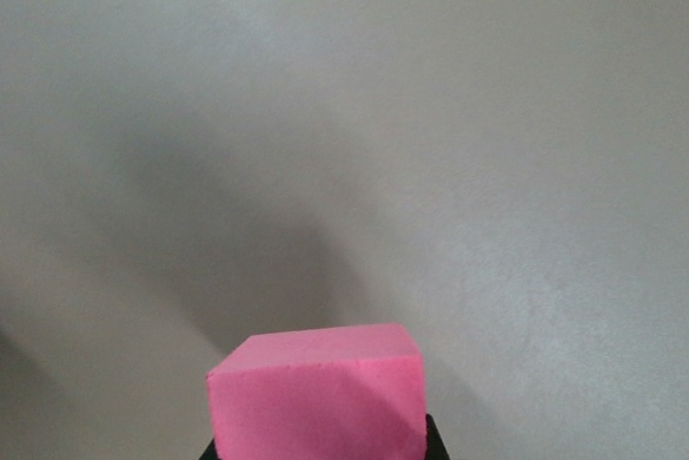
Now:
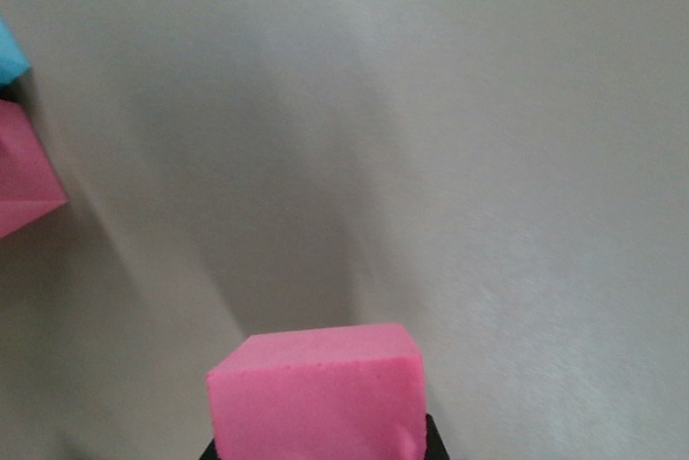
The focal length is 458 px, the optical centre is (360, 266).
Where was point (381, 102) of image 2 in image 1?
[129, 143]
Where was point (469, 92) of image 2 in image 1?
[202, 111]
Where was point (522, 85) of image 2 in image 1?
[245, 91]
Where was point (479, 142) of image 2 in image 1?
[226, 152]
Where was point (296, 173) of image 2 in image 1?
[78, 230]
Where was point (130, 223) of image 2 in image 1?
out of view
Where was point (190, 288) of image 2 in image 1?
[19, 364]
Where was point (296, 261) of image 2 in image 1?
[104, 309]
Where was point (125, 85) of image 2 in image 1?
out of view
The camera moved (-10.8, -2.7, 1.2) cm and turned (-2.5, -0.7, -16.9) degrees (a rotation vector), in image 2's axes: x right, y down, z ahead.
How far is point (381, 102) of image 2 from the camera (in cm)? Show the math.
Match in image 1: (129, 143)
Lens distortion: small
Without the rotation = (129, 143) rotated by (2.5, 0.7, 16.9) degrees = (181, 60)
Shift in x = 181 - 381 = -200 px
Pixels from centre = 181 - 360 = -179 px
Depth = (focal length × move right - pixels from centre × move ahead) / shift = (458 × (-10.8) - (-179) × 1.2) / (-200) = (-4946.4 - (-214.8)) / (-200) = -4731.6 / (-200) = 23.7 cm
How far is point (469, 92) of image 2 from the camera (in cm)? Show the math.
Match in image 1: (202, 111)
Lens distortion: small
Without the rotation = (202, 111) rotated by (2.5, 0.7, 16.9) degrees = (261, 50)
Shift in x = 261 - 469 = -208 px
Pixels from centre = 261 - 360 = -99 px
Depth = (focal length × move right - pixels from centre × move ahead) / shift = (458 × (-10.8) - (-99) × 1.2) / (-208) = (-4946.4 - (-118.8)) / (-208) = -4827.6 / (-208) = 23.2 cm
